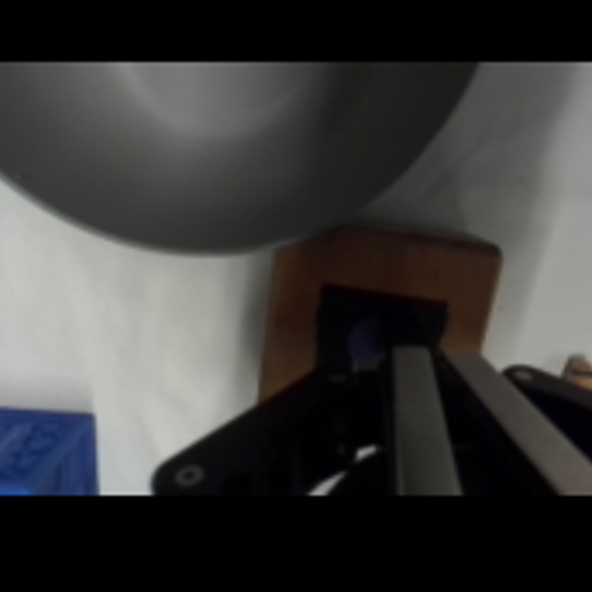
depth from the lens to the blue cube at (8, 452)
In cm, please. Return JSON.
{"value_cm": 19.6}

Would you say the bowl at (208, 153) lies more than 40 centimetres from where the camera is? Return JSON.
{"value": false}

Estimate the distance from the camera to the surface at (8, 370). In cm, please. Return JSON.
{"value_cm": 21.8}

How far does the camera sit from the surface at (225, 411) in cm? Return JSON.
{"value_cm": 22.0}

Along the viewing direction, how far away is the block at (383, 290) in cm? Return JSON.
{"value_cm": 16.4}

